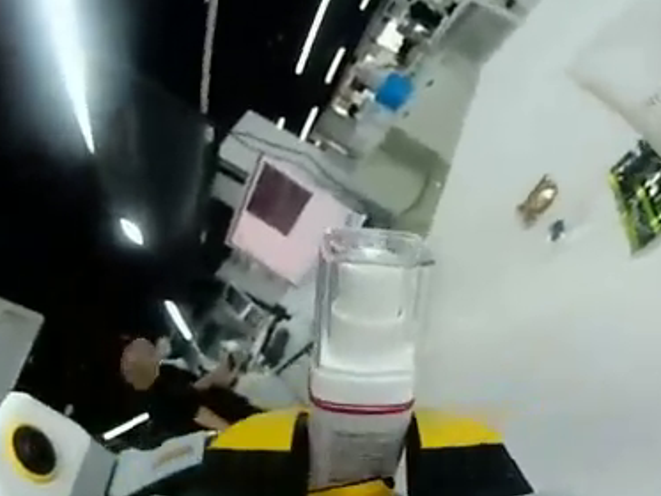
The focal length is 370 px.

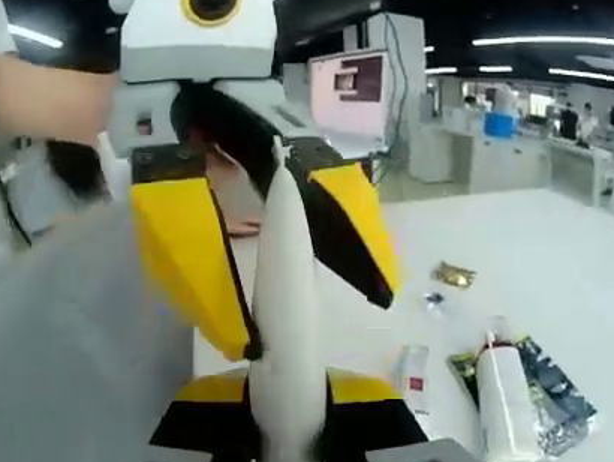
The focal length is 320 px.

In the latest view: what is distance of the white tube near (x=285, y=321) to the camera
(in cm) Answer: 7.6 cm
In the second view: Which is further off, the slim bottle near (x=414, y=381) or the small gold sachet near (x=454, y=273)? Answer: the small gold sachet
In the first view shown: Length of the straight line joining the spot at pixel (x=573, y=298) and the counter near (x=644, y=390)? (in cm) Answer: 12.6 cm
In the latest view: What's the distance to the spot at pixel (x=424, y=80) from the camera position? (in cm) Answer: 437.8 cm
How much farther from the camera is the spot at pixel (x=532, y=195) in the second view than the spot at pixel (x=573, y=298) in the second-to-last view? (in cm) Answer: 58.2 cm
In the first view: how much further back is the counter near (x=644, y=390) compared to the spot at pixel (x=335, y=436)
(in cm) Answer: 7.2 cm
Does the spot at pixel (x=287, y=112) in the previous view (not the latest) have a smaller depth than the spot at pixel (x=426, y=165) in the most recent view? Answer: nope
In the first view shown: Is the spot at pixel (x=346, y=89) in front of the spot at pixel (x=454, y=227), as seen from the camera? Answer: nope
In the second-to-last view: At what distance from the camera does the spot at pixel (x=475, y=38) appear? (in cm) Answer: 179.5 cm
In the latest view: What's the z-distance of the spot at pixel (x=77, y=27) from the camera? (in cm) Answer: 292.4 cm
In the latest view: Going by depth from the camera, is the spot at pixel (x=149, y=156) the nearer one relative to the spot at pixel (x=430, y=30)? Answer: yep
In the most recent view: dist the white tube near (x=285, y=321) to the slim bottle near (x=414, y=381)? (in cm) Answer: 21.1 cm
